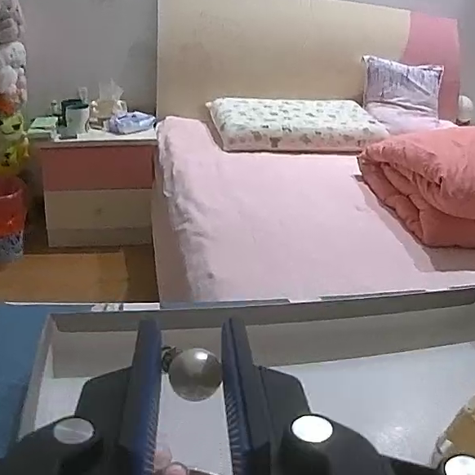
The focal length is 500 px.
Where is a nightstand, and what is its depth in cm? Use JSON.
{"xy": [95, 175], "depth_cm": 190.5}
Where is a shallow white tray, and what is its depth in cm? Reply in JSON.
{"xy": [390, 366], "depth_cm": 31.4}
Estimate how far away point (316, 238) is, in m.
1.19
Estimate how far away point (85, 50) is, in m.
2.04
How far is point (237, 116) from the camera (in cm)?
185.8
